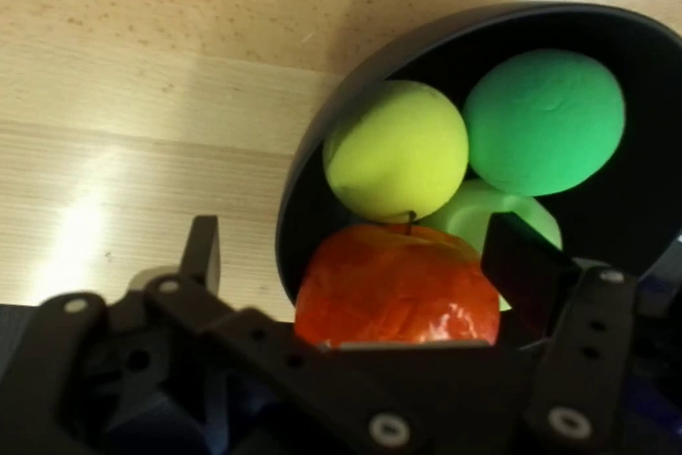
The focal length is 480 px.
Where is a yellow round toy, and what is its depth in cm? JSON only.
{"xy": [397, 141], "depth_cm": 18.2}
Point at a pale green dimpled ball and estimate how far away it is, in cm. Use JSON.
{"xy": [543, 111], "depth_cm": 17.9}
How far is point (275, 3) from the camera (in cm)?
20.0
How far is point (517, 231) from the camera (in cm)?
14.4
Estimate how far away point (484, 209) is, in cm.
21.7
